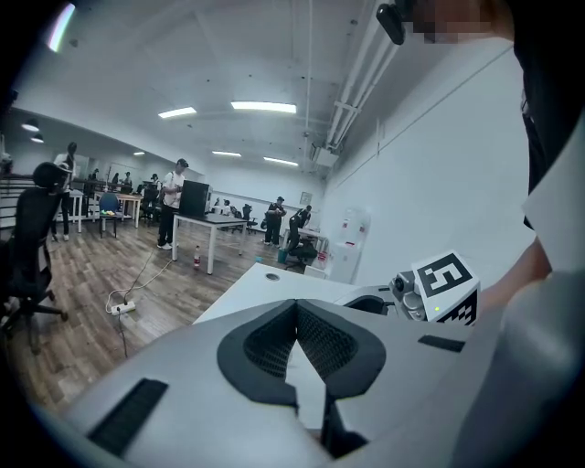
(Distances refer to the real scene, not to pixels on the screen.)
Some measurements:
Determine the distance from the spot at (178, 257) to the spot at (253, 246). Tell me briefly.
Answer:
Looks like 6.3 ft.
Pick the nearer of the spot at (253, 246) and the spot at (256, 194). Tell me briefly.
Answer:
It looks like the spot at (253, 246) is nearer.
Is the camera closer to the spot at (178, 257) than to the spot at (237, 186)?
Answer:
yep
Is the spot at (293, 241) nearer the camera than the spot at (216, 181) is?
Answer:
yep
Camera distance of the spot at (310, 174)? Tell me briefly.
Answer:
16.5 ft, roughly.
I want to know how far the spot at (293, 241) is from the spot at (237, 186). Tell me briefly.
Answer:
Around 13.1 ft, point to point.
